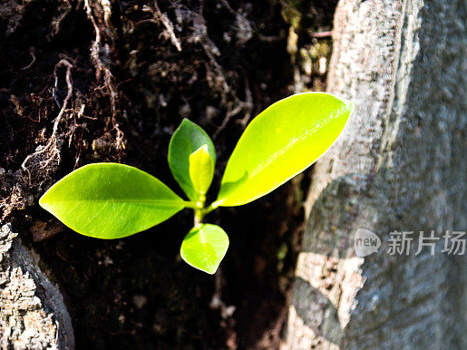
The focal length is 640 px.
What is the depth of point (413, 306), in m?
0.213
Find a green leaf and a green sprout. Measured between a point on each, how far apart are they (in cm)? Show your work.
Green leaf: at (110, 201), depth ~ 17.8 cm
Green sprout: at (194, 174), depth ~ 18.6 cm
Gap across the image ~ 2.5 cm
Depth gap = 18.6 - 17.8 = 0.8 cm
Distance = sqrt(gap across the image**2 + depth gap**2) = sqrt(2.5**2 + 0.8**2) = 2.6 cm
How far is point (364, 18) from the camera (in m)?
0.193
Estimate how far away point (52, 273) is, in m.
0.183
